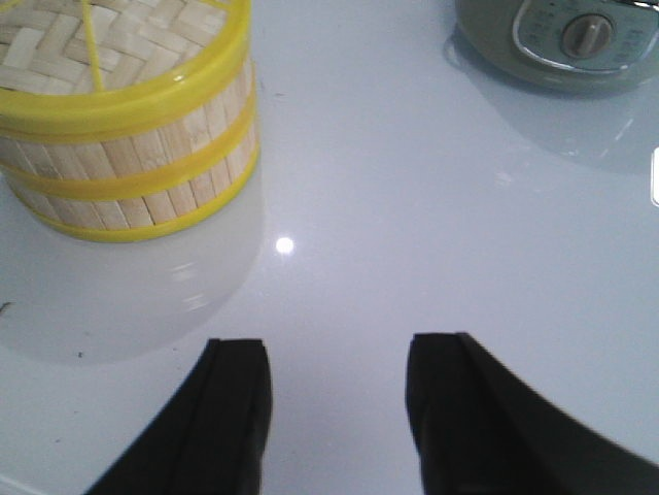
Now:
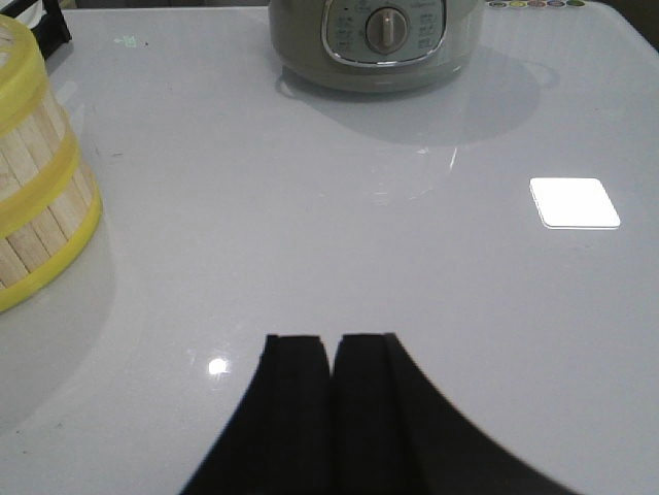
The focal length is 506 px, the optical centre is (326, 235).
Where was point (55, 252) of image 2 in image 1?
[220, 193]
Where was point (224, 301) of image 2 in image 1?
[354, 284]
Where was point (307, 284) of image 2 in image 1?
[430, 290]
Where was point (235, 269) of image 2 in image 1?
[368, 254]
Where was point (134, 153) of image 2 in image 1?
[294, 95]
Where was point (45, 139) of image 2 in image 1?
[238, 97]
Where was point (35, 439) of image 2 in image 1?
[188, 361]
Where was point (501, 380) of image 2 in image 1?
hidden
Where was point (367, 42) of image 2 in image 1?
[560, 42]
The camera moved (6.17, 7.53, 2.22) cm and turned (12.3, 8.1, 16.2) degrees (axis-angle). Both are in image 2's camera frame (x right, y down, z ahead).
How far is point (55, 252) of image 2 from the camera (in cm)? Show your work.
Match in image 1: (220, 193)
Lens distortion: small
Without the rotation = (220, 193) rotated by (-12.3, -8.1, -16.2) degrees = (149, 345)
Disparity in x = 149 - 55 = 94 px
Pixels from centre = 149 - 326 = -177 px
Depth = (focal length · move right - pixels from centre · move ahead) / disparity = (506 · 6.17 - (-177) · 2.22) / 94 = (3122.02 - (-392.94)) / 94 = 3514.96 / 94 = 37.4 cm
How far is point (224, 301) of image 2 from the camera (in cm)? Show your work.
Match in image 1: (354, 284)
Lens distortion: small
Without the rotation = (354, 284) rotated by (-12.3, -8.1, -16.2) degrees = (312, 396)
Disparity in y = 396 - 301 = 95 px
Pixels from centre = 396 - 235 = 161 px
Depth = (focal length · move down - pixels from centre · move ahead) / disparity = (506 · 7.53 - 161 · 2.22) / 95 = (3810.18 - 357.42) / 95 = 3452.76 / 95 = 36.3 cm
